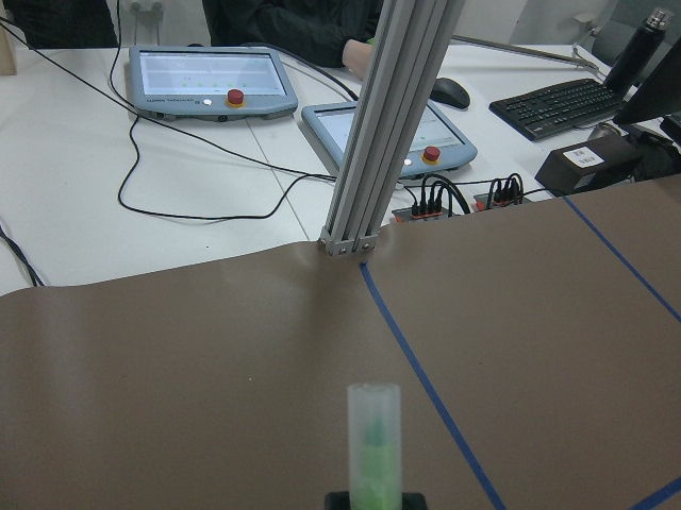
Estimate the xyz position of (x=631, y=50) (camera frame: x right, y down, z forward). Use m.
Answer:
(0.747, -0.531, 1.261)

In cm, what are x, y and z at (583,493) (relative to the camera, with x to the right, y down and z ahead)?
(23.3, 22.7, 47.1)

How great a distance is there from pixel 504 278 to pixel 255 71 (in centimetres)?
66.2

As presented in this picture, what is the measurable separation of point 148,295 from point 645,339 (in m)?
0.600

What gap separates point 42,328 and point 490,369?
45.7 cm

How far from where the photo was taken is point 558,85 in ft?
4.230

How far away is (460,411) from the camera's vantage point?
0.502 meters

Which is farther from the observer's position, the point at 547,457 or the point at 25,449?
the point at 547,457

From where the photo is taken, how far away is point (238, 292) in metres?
0.541

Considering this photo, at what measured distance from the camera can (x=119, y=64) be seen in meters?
0.971

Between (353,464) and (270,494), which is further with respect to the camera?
(270,494)

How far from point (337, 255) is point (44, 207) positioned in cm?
43.4

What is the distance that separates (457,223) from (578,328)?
0.679 ft

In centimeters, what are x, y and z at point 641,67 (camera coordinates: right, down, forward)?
(78.2, -49.4, 127.8)

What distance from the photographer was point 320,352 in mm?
514

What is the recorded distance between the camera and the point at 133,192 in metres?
0.755

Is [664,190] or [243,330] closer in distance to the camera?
[243,330]

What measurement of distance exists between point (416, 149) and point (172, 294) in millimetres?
579

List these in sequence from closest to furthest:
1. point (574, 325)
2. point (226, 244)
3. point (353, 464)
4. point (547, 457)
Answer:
point (353, 464) → point (547, 457) → point (574, 325) → point (226, 244)

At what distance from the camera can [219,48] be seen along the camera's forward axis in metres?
1.030

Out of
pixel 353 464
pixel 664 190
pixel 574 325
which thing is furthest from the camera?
pixel 664 190

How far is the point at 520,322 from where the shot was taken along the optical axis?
1.969ft

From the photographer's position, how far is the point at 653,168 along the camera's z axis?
3.405 feet
